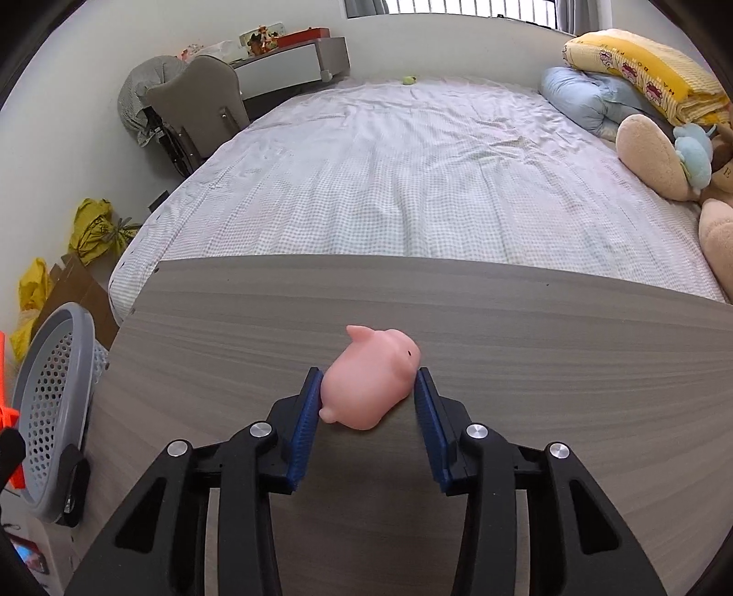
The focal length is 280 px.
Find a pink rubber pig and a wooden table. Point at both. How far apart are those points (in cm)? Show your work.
Pink rubber pig: pixel (374, 385), depth ≈ 10.7 cm
Wooden table: pixel (503, 349), depth ≈ 13.0 cm
Offset in the image plane ≈ 6.7 cm
Depth offset = 13.0 - 10.7 = 2.3 cm
Total distance = sqrt(offset in the image plane^2 + depth offset^2) = sqrt(6.7^2 + 2.3^2) = 7.1 cm
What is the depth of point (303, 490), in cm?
10.5
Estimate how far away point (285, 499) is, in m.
0.103
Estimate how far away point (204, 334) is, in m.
0.163
